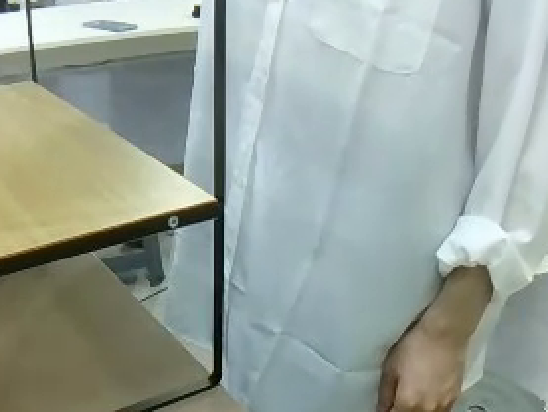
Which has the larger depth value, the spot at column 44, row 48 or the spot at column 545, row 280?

the spot at column 545, row 280

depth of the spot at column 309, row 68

~23.3 inches

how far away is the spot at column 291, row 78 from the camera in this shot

~23.8 inches

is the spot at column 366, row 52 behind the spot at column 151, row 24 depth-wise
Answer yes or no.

no

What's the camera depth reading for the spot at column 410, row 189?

~22.8 inches

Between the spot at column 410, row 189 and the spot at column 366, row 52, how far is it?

~4.6 inches

